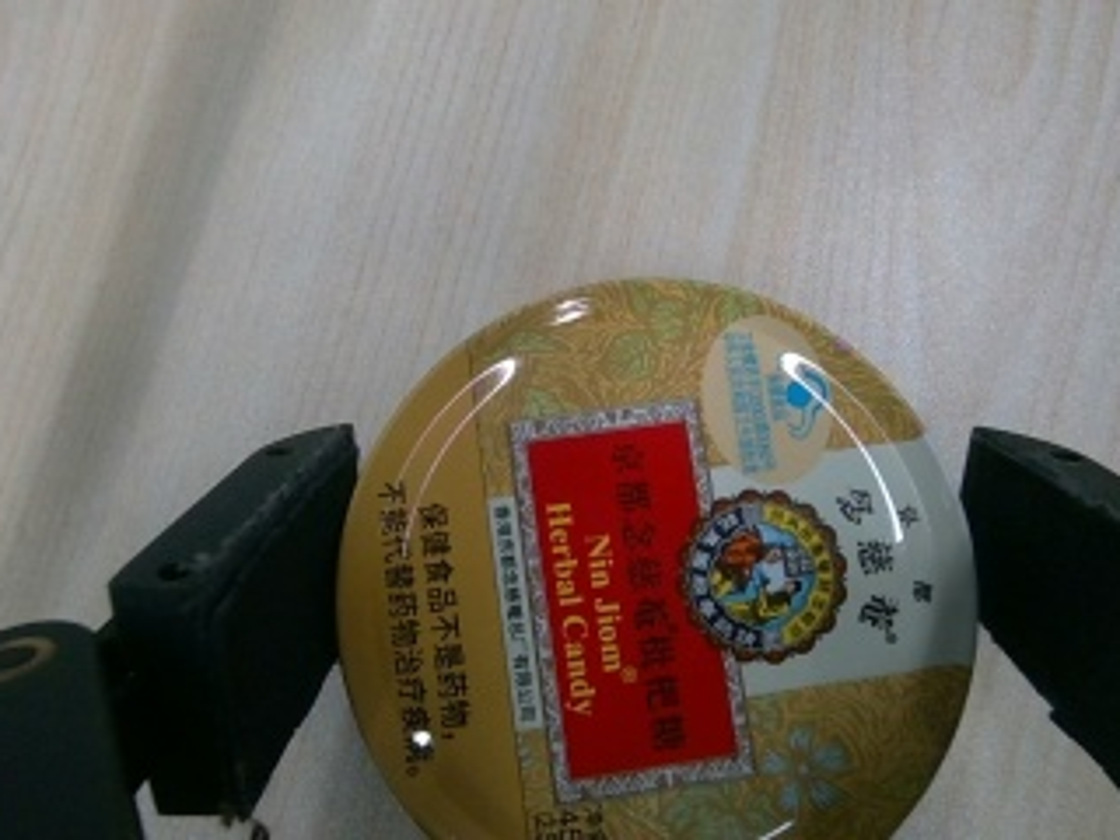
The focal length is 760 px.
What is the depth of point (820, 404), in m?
0.086
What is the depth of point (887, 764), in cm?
8.1
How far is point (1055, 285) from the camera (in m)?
0.114
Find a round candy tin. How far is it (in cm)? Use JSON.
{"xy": [656, 568], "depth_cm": 8.3}
